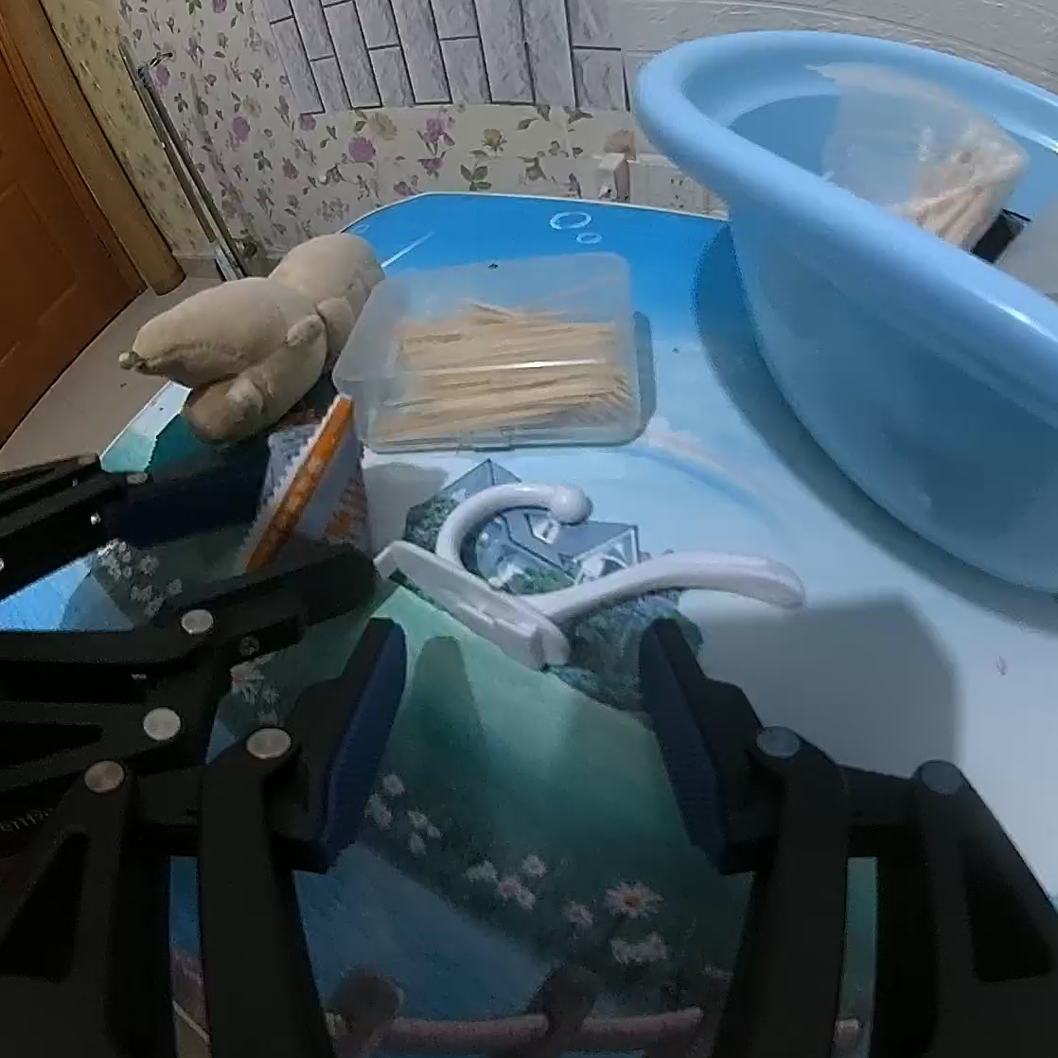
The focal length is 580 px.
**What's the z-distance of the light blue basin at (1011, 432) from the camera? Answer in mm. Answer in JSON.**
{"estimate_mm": 73}

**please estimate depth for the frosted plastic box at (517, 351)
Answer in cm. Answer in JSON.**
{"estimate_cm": 18.2}

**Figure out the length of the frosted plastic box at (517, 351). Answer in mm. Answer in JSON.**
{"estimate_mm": 92}

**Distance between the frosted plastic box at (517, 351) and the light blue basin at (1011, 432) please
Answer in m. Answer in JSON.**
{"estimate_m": 0.143}

